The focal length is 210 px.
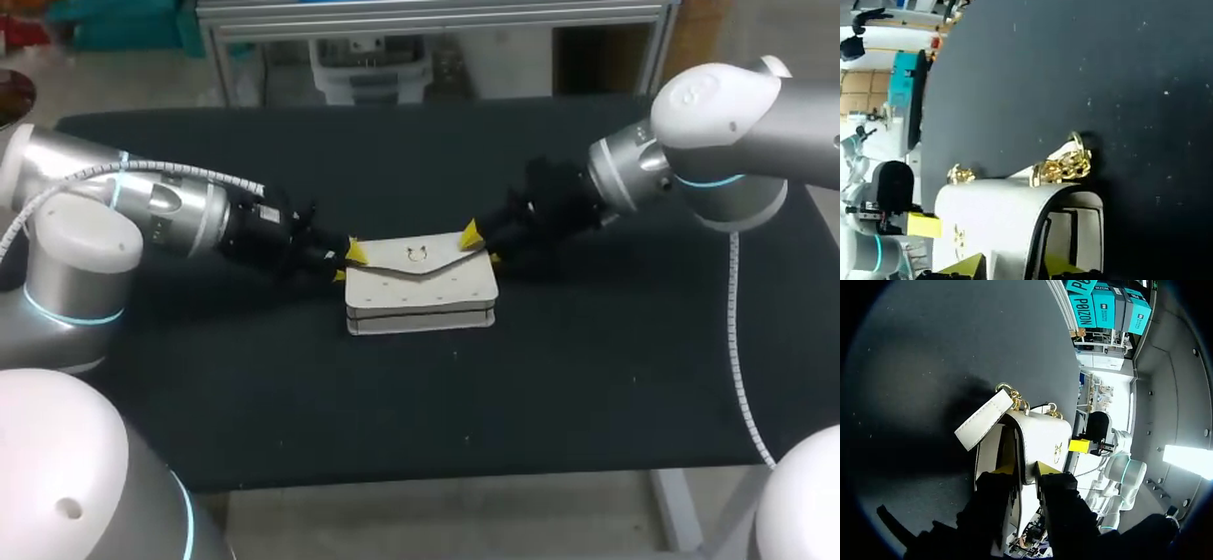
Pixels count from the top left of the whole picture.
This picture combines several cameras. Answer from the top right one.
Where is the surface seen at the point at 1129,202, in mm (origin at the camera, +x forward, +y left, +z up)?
(101, -56, -32)

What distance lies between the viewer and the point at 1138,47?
0.10 meters

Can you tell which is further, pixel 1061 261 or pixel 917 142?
pixel 917 142

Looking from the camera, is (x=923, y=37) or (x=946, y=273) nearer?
(x=946, y=273)

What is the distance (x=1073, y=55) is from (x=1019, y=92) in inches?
2.74

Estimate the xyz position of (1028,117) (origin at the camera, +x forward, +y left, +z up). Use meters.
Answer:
(0.184, -0.001, 0.019)

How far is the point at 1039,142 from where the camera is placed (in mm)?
168

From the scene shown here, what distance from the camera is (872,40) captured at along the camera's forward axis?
8.133 feet

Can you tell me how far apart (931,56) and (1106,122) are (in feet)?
11.00

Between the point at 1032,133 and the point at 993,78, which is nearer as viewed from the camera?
the point at 1032,133

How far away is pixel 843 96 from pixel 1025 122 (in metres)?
3.35

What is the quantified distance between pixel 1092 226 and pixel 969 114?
0.24 meters

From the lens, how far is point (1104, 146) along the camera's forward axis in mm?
120

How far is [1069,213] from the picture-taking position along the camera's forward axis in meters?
0.10

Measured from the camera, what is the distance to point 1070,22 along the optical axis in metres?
0.15

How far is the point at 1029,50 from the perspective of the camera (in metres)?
0.19

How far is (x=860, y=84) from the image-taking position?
92.59 inches
